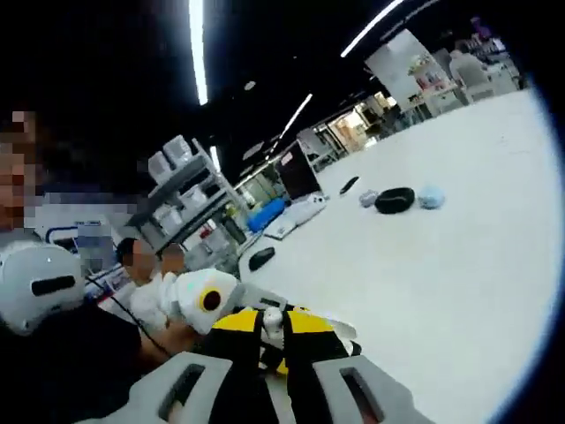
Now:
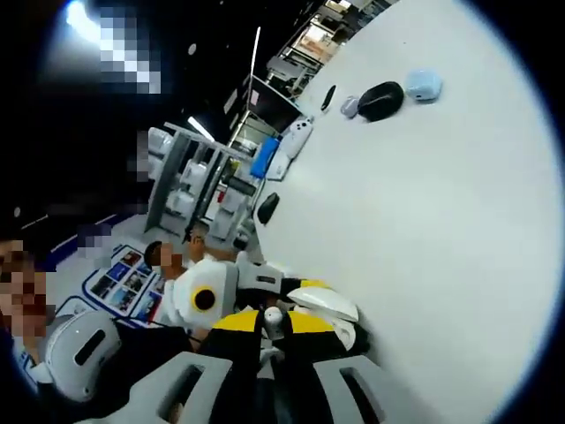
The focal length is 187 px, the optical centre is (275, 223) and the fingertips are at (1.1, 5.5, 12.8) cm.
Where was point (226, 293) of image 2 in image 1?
[228, 303]
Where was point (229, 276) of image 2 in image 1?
[236, 289]
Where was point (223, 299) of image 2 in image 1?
[224, 307]
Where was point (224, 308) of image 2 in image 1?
[222, 314]
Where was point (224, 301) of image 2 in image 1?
[224, 309]
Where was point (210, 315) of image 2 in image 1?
[211, 316]
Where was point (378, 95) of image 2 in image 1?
[395, 195]
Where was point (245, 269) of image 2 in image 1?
[250, 290]
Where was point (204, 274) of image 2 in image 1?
[217, 277]
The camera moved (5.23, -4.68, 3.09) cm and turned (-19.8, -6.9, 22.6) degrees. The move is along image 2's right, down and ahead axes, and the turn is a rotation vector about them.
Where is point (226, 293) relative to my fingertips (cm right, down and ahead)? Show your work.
In image 1: (228, 303)
Lens distortion: small
With the camera's turn undone = (228, 303) rotated by (19.8, 6.9, -22.6) degrees = (273, 241)
Disparity in y = 241 − 293 = -52 px
Pixels from centre = 241 − 223 = 18 px
Depth = (focal length × move down − pixels from centre × move ahead) / disparity = (187 × (-4.68) − 18 × 3.09) / (-52) = (-875.16 − 55.62) / (-52) = -930.78 / (-52) = 17.9 cm
Right of the camera ≈ -5.1 cm
Down from the camera ≈ 7.3 cm
Offset = (right, down, depth) − fingertips = (-5.1, 7.3, 17.9) − (1.1, 5.5, 12.8) = (-6.2, 1.8, 5.1) cm
Between the fingers? no
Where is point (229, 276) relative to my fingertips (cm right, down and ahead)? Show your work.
In image 1: (236, 289)
Lens distortion: small
With the camera's turn undone = (236, 289) rotated by (19.8, 6.9, -22.6) degrees = (274, 228)
Disparity in y = 228 − 276 = -48 px
Pixels from centre = 228 − 223 = 5 px
Depth = (focal length × move down − pixels from centre × move ahead) / disparity = (187 × (-4.68) − 5 × 3.09) / (-48) = (-875.16 − 15.45) / (-48) = -890.61 / (-48) = 18.6 cm
Right of the camera ≈ -4.8 cm
Down from the camera ≈ 5.6 cm
Offset = (right, down, depth) − fingertips = (-4.8, 5.6, 18.6) − (1.1, 5.5, 12.8) = (-5.9, 0.1, 5.8) cm
Between the fingers? no
